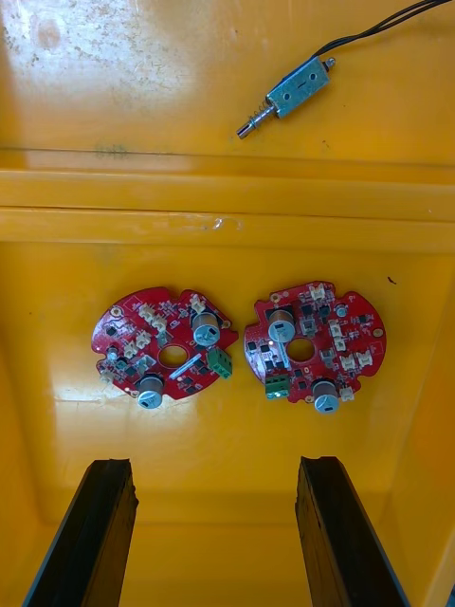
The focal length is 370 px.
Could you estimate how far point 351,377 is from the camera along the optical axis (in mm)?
254

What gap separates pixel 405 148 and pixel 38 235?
0.198 meters

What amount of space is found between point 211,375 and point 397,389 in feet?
0.453

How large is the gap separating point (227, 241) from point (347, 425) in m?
0.200

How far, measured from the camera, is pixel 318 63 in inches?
7.04

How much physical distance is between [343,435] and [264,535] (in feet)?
0.403

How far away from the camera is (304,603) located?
28.6cm

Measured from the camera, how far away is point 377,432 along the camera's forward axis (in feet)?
0.951

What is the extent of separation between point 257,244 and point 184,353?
119 millimetres

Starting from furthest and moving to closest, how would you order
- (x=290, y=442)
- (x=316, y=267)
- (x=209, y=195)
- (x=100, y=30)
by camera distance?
1. (x=290, y=442)
2. (x=316, y=267)
3. (x=100, y=30)
4. (x=209, y=195)

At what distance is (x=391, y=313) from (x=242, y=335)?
10.1cm

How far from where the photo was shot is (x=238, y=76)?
19.4cm

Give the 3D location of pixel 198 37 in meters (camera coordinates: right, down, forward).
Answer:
(-0.010, -0.130, 0.187)

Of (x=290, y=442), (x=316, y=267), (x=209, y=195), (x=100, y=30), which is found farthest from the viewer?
(x=290, y=442)

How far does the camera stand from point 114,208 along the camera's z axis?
0.156 m

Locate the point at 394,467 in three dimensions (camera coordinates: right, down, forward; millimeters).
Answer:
(146, 143, 304)

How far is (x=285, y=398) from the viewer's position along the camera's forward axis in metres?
0.275

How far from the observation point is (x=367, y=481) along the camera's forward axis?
1.021ft

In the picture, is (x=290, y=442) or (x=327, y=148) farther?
(x=290, y=442)

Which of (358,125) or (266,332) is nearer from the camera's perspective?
(358,125)

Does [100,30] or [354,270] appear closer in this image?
[100,30]

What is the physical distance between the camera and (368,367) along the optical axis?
0.810 feet

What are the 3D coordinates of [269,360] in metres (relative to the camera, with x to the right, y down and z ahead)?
(0.035, 0.046, 0.257)
